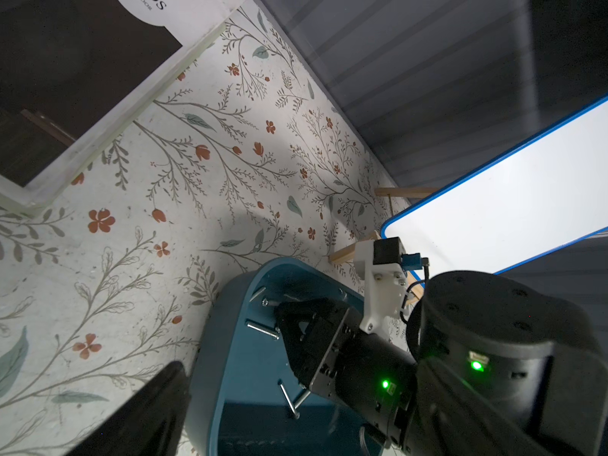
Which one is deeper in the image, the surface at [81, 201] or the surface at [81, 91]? It would be the surface at [81, 201].
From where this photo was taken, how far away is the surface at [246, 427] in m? 0.233 meters, roughly.
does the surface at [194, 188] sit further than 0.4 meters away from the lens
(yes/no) No
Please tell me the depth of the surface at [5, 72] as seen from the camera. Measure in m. The camera is 0.125 meters from the surface at [5, 72].
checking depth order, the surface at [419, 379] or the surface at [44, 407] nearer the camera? That would be the surface at [419, 379].
